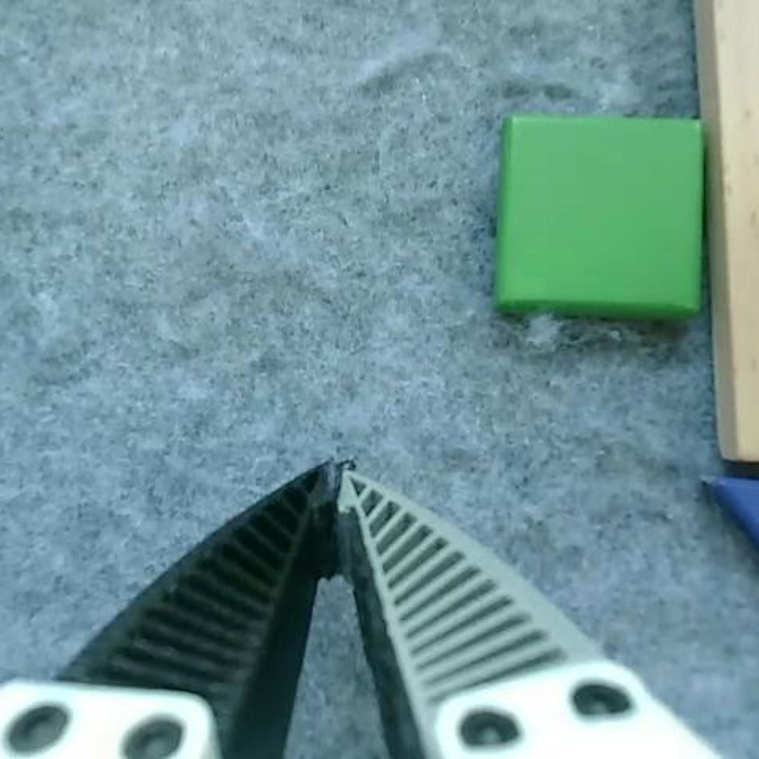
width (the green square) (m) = 0.035
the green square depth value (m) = 0.124
